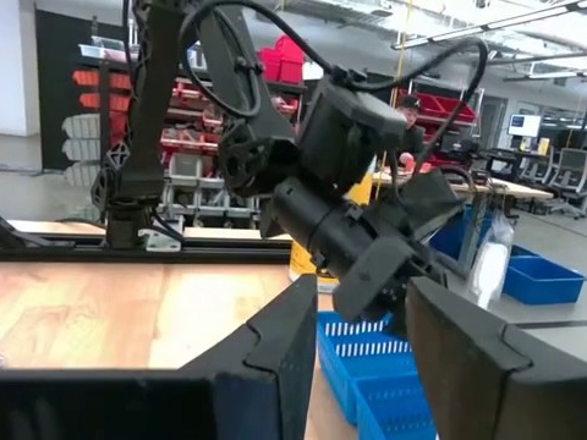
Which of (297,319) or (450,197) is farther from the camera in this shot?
(450,197)

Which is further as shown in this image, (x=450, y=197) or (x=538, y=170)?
(x=538, y=170)

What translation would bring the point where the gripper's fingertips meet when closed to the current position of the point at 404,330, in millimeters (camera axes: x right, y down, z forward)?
(58, 57, 159)

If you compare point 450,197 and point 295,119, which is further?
point 295,119

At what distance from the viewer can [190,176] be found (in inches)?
83.53

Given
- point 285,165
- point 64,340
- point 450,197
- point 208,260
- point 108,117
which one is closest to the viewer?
point 450,197

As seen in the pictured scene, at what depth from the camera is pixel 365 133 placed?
28.2 cm

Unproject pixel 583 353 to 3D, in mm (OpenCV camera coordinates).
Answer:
(1551, 716, 1990)

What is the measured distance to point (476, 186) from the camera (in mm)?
2408

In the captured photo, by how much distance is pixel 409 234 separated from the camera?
0.964 feet

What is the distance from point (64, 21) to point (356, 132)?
4.131 meters

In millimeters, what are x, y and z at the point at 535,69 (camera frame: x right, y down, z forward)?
(2939, -1839, 4600)

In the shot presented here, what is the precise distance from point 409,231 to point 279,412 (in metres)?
0.252

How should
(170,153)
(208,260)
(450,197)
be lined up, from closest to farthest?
1. (450,197)
2. (208,260)
3. (170,153)

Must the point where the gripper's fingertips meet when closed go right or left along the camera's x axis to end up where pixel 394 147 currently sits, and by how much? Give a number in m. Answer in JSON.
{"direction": "right", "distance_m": 0.058}

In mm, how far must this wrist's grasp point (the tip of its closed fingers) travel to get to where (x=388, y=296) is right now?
136

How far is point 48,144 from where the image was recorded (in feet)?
12.225

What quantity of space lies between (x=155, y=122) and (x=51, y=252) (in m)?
0.247

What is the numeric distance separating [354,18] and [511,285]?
3.679 metres

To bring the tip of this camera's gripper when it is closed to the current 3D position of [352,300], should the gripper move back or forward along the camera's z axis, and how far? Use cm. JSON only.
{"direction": "forward", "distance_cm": 11.7}

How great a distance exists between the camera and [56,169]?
12.348 ft

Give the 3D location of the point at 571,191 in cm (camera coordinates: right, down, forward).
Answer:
(348.5, -36.1, 469.9)

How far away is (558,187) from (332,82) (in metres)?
5.521

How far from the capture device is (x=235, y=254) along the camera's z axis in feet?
2.168

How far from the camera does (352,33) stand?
481.8 cm

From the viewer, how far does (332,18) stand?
4.780 m

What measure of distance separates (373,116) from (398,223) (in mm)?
81
